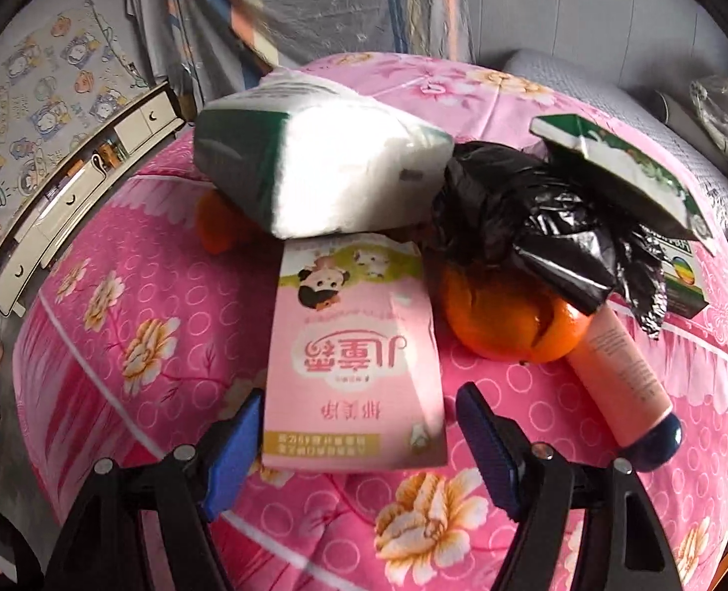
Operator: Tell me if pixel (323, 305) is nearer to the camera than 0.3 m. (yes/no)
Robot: Yes.
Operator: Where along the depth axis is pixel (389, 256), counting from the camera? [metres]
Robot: About 0.135 m.
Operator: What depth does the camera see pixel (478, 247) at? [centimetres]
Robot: About 11.5 cm.
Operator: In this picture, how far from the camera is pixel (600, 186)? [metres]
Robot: About 0.084 m.
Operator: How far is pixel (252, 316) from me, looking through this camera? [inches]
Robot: About 6.1 in.
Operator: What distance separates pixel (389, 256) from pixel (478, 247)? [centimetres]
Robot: About 4.0 cm.
